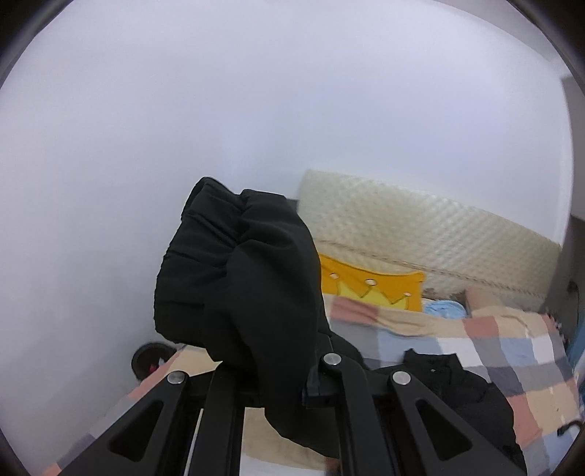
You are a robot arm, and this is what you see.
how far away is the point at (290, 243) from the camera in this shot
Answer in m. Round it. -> I'd estimate 0.10 metres.
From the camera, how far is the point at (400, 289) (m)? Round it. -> The depth is 0.87 metres.
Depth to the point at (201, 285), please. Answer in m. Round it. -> Roughly 0.08 metres.
